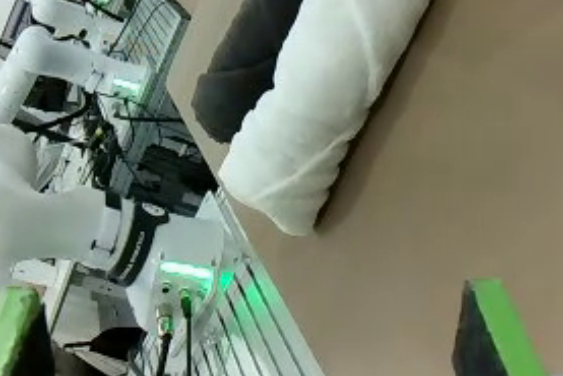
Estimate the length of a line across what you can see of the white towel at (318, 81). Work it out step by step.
Physical size ≈ 7.3 cm
Endpoints: (278, 61), (369, 107)
Apparent size = √((369 - 278)² + (107 - 61)²) = 102 px
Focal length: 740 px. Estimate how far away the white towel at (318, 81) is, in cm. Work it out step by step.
Depth = focal length · physical size / apparent size = 740 · 7.3 / 102 = 53.0 cm
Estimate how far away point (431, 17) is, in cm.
51.9
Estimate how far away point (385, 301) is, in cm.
44.6
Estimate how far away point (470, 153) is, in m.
0.424
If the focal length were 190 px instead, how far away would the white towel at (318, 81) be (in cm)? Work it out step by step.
Depth = focal length · physical size / apparent size = 190 · 7.3 / 102 = 13.6 cm
